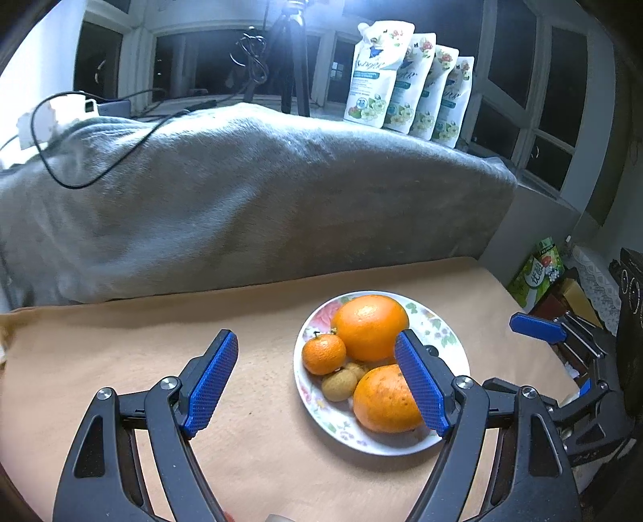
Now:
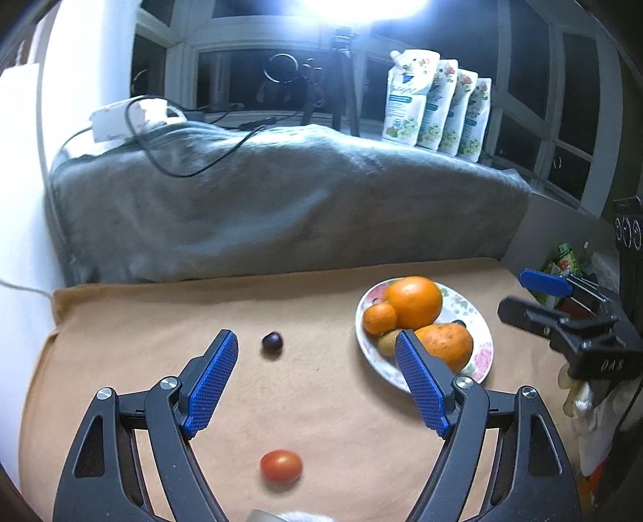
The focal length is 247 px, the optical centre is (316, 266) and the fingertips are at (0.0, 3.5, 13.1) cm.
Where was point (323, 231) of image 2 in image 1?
[252, 239]
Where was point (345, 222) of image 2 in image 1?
[280, 226]
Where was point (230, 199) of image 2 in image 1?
[139, 207]
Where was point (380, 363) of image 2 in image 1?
[324, 411]
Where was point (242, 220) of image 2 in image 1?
[155, 232]
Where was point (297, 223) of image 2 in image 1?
[219, 231]
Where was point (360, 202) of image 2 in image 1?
[300, 200]
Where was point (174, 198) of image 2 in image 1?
[81, 210]
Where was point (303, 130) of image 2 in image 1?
[227, 110]
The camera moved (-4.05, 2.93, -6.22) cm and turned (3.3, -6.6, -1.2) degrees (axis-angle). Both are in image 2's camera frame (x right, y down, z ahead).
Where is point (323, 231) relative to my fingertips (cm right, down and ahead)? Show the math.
In image 1: (252, 239)
Lens distortion: small
Without the rotation = (252, 239) rotated by (-3.3, 6.6, 1.2) degrees = (282, 253)
Shift in x = 282 - 323 = -41 px
Pixels from centre = 282 - 316 = -34 px
Depth = (focal length * move right - pixels from centre * move ahead) / shift = (247 * (-4.05) - (-34) * (-6.22)) / (-41) = (-1000.35 - 211.48) / (-41) = -1211.83 / (-41) = 29.6 cm
Right of the camera = (x - centre x) * depth / focal length = (323 - 316) * 29.6 / 247 = 0.8 cm
Down from the camera = (y - centre y) * depth / focal length = (231 - 266) * 29.6 / 247 = -4.2 cm
From the fingertips = (right, down, depth) - fingertips = (0.8, -4.2, 29.6) - (0.0, 3.5, 13.1) = (0.8, -7.7, 16.5) cm
Between the fingers? no
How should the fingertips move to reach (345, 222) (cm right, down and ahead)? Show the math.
In image 1: (280, 226)
Lens distortion: small
Without the rotation = (280, 226) rotated by (-3.3, 6.6, 1.2) degrees = (310, 240)
Shift in x = 310 - 345 = -35 px
Pixels from centre = 310 - 316 = -6 px
Depth = (focal length * move right - pixels from centre * move ahead) / shift = (247 * (-4.05) - (-6) * (-6.22)) / (-35) = (-1000.35 - 37.32) / (-35) = -1037.67 / (-35) = 29.6 cm
Right of the camera = (x - centre x) * depth / focal length = (345 - 316) * 29.6 / 247 = 3.5 cm
Down from the camera = (y - centre y) * depth / focal length = (222 - 266) * 29.6 / 247 = -5.3 cm
From the fingertips = (right, down, depth) - fingertips = (3.5, -5.3, 29.6) - (0.0, 3.5, 13.1) = (3.5, -8.8, 16.5) cm
Between the fingers? no
